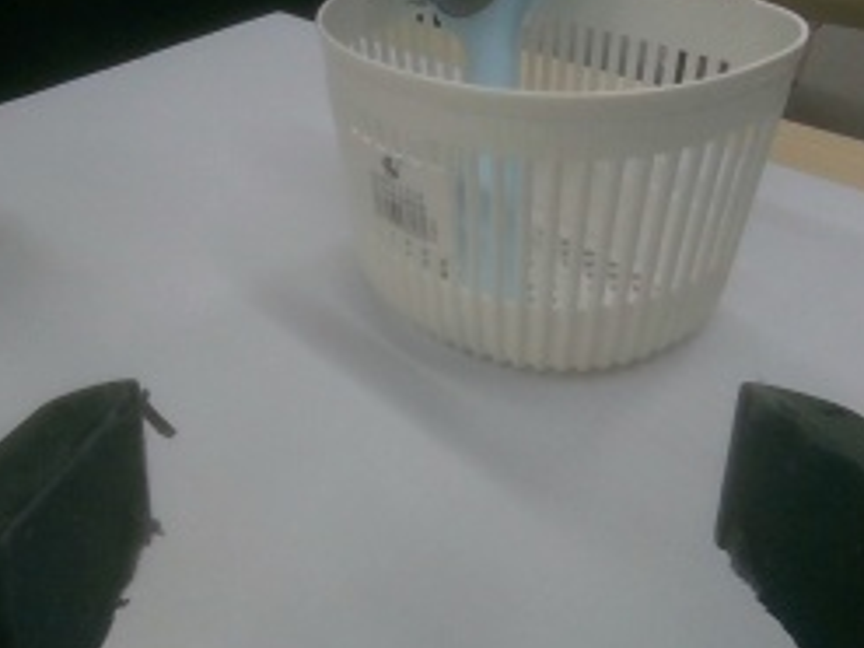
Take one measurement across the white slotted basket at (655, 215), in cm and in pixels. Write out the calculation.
Real size ≈ 13.2 cm
Opposite edges: (344, 161), (764, 161)
Apparent size = 764 - 344 = 420 px
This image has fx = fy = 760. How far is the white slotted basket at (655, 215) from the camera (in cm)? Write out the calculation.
Distance = focal length · real size / apparent size = 760 · 13.2 / 420 = 23.9 cm
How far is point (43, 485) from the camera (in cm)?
7.1
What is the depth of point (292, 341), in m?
0.294
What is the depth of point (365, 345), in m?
0.289
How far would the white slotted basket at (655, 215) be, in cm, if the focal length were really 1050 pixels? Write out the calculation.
Distance = focal length · real size / apparent size = 1050 · 13.2 / 420 = 33.0 cm
